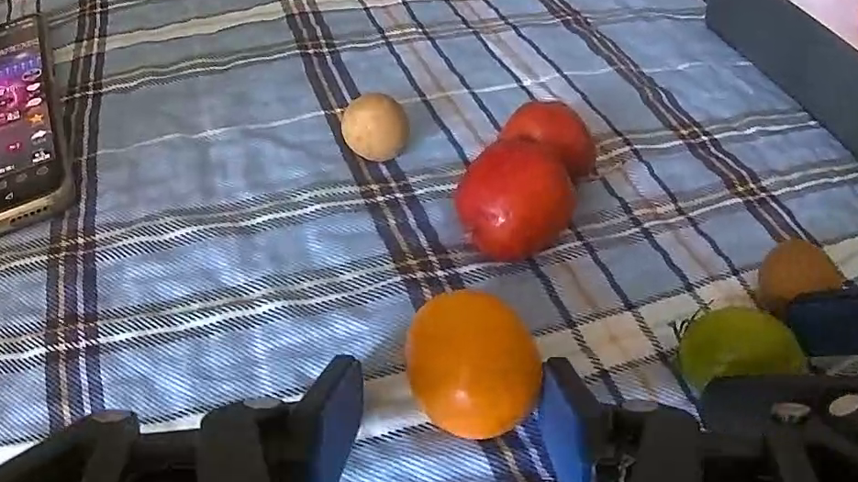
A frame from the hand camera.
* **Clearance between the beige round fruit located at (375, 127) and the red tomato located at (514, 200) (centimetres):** 4.0 centimetres
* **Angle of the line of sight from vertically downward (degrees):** 44 deg
